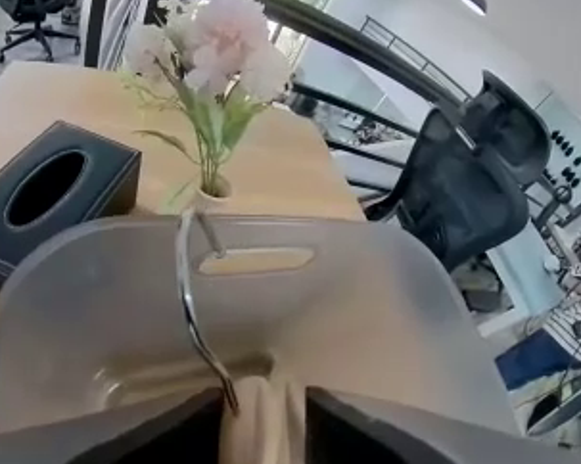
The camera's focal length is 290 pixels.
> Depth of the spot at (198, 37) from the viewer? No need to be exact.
8 in
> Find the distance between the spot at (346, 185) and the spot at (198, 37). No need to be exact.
22 in
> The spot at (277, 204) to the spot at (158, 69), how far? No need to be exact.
14 in
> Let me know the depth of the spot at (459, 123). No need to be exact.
30 in
